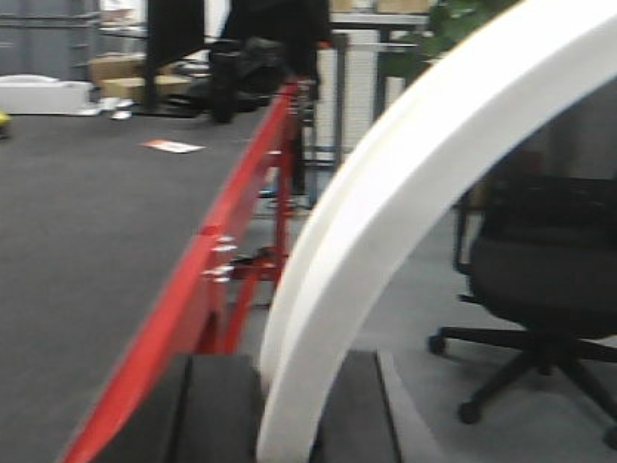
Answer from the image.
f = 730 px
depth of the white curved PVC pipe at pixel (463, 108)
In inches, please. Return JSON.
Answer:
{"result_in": 3.3}
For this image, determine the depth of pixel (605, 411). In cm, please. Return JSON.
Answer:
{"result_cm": 195.6}
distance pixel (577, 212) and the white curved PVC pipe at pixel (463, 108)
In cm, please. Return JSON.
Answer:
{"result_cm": 219.9}
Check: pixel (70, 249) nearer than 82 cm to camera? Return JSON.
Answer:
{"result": false}
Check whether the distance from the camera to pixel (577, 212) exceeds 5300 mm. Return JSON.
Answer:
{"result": false}
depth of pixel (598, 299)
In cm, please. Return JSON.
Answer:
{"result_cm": 180.2}
